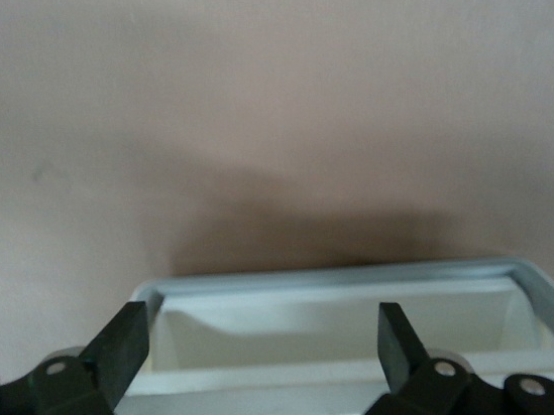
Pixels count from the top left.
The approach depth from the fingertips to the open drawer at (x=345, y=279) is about 113 mm.
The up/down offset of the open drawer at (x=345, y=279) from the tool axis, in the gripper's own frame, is 21 mm down.
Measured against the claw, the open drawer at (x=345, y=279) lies right.
